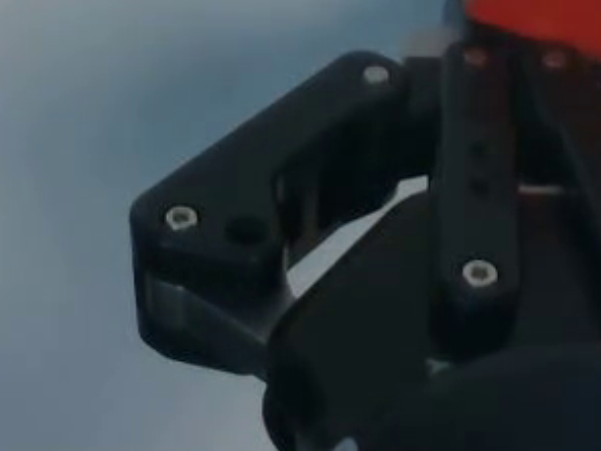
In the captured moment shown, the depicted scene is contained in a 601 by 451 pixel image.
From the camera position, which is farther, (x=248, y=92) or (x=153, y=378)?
(x=153, y=378)

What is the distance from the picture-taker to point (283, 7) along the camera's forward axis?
27.3 centimetres

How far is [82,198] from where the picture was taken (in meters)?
0.313

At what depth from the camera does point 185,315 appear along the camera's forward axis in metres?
0.165

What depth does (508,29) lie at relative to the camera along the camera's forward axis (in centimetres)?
20.5

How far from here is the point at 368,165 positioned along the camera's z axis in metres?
0.192

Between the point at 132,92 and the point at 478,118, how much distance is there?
0.136 metres

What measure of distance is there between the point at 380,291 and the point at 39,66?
0.161m

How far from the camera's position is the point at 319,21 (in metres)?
0.275

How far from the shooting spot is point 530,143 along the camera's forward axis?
0.585 feet

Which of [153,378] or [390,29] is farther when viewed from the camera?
[153,378]

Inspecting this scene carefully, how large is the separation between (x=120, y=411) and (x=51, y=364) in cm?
2.7

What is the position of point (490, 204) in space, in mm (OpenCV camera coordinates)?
(24, -3, 153)

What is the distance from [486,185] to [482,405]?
4.5cm

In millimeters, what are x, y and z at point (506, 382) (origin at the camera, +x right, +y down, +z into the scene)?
(20, 15, 121)

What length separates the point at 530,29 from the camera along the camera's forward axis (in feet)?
0.674

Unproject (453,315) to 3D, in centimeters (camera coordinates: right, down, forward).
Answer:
(1.7, 1.0, 13.8)

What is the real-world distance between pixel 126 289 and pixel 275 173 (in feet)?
0.558

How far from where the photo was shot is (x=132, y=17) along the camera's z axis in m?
0.277

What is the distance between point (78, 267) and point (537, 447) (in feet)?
0.760
